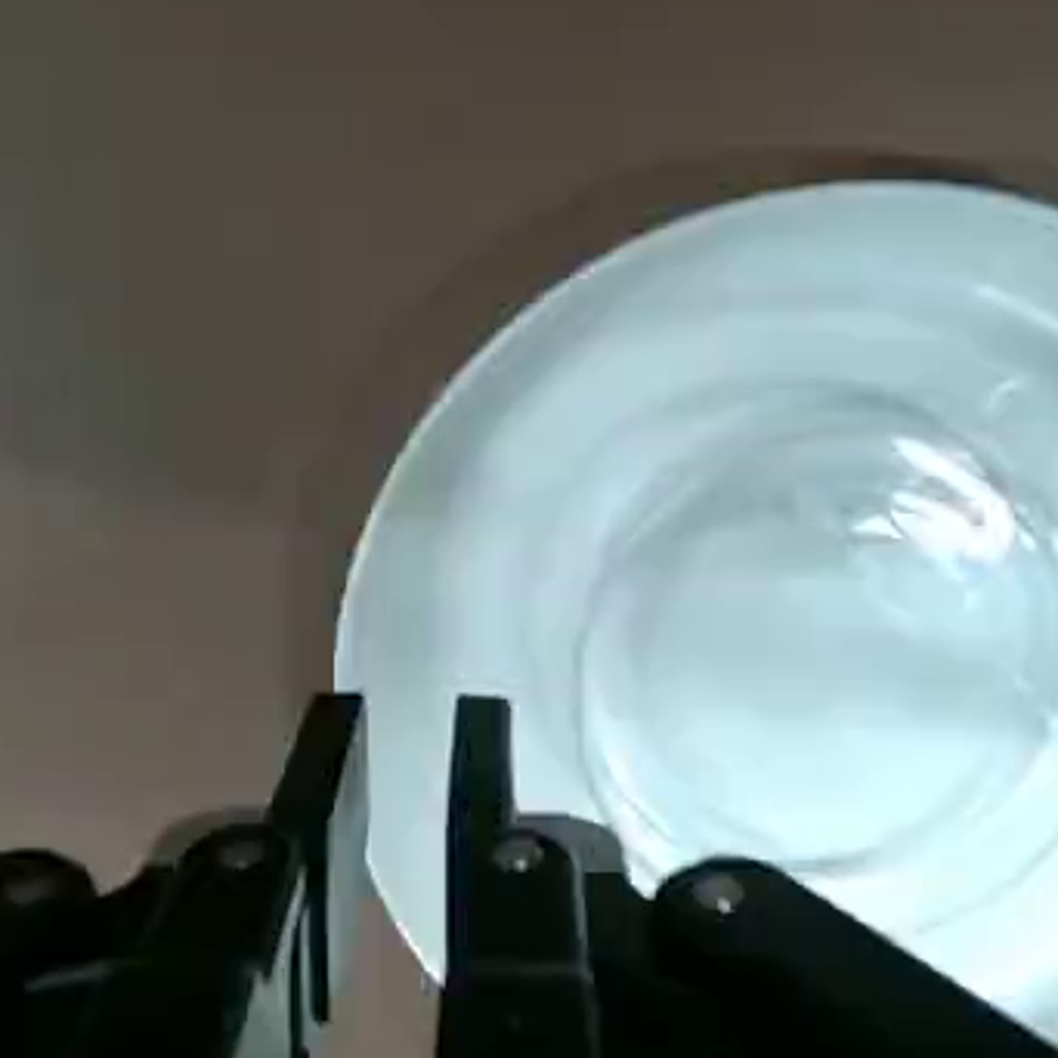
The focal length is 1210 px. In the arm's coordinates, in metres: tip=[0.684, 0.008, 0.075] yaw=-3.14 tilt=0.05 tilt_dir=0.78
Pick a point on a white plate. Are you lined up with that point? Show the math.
White plate: pixel (892, 546)
Where the gripper would land: (447, 595)
Offset right in the image ≈ 0.080 m
Offset up in the image ≈ 0.009 m
Image right, in the arm's axes = (cos(yaw), sin(yaw)) = (cos(-3.14), sin(-3.14)) = (-1.000, -0.002)
Image up, in the arm's axes = (-sin(yaw), cos(yaw)) = (0.002, -1.000)
Move = offset right × image right + offset up × image up = 0.080 × (-1.000, -0.002) + 0.009 × (0.002, -1.000) = (-0.080, -0.009) m
Goal = tip + move = (0.684, 0.008) + (-0.080, -0.009) = (0.604, -0.001) m
Distance to move = √((-0.080)² + (-0.009)²) = 0.081 m
Lined up (within 0.02 m)? 0.081 ≥ 0.02, so no
